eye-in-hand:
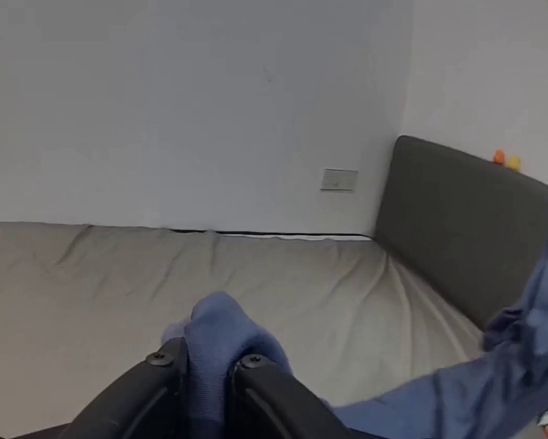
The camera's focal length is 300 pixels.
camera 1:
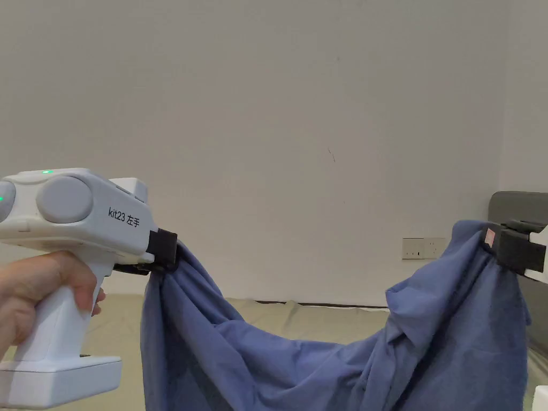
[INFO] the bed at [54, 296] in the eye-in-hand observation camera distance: 63.7 cm
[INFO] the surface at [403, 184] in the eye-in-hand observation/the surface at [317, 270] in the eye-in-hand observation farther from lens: The surface at [403, 184] in the eye-in-hand observation
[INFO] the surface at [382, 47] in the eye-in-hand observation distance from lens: 111.7 cm
